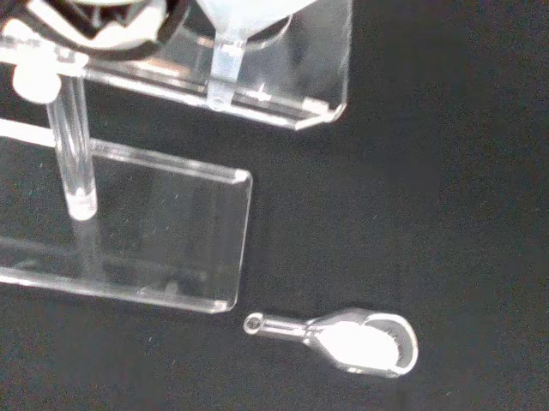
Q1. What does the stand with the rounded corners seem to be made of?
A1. It seems to be made of clear plastic, such as acrylic.

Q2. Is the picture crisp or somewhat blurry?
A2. Somewhat blurry and grainy

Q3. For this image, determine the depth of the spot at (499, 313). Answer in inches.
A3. Around 14.4 inches

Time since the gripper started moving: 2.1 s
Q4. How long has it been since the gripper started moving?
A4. 2.1 s

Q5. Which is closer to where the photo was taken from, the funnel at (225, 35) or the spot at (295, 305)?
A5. The funnel at (225, 35)

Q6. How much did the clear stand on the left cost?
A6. Can't tell from the photo

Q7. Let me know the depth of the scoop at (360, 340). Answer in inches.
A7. Around 12.8 inches

